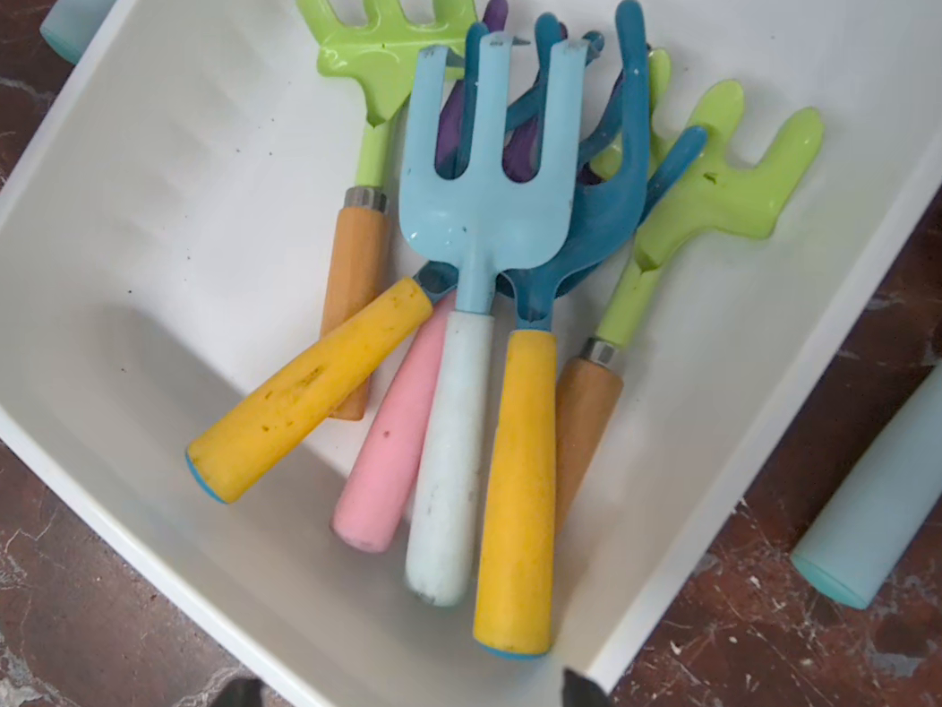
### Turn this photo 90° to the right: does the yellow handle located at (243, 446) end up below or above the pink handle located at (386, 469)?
above

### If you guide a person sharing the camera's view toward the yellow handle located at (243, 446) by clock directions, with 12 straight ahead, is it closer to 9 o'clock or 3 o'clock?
9 o'clock

